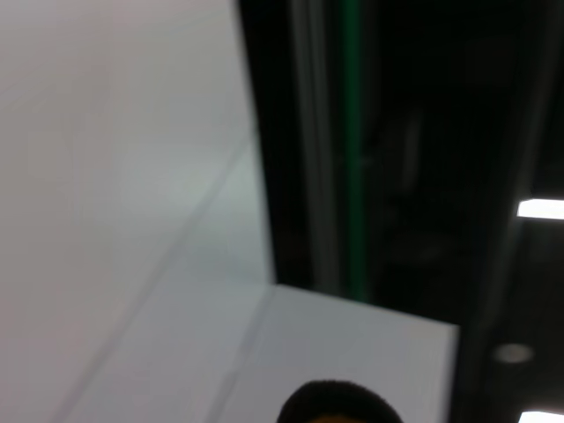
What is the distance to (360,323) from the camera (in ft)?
3.35

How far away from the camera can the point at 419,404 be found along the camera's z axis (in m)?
0.87

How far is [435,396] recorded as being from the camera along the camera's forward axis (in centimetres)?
87.8

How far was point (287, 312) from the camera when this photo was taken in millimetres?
1065

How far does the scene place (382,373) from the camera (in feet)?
3.04

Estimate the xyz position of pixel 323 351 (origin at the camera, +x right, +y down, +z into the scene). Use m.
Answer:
(0.087, 0.251, 0.985)

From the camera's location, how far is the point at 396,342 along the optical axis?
981 millimetres

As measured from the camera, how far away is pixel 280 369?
0.95m

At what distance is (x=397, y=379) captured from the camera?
0.92 meters

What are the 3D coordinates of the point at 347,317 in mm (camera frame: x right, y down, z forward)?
(137, 199, 1032)

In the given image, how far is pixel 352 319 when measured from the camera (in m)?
1.03
